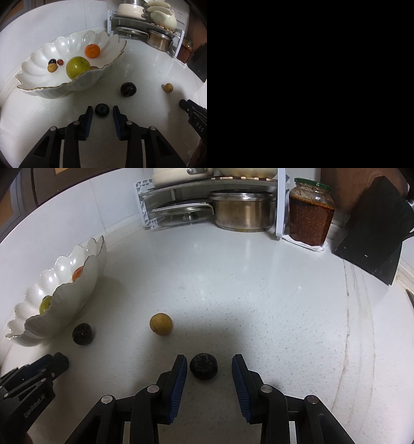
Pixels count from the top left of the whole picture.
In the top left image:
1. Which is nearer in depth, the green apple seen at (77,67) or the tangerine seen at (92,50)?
green apple
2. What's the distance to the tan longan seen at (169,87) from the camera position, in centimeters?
13.3
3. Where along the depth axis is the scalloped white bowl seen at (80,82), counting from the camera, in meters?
0.092
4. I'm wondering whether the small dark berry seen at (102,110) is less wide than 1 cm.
no
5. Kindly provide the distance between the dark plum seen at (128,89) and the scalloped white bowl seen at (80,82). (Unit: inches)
3.1
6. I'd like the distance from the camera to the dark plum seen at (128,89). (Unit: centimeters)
12.9
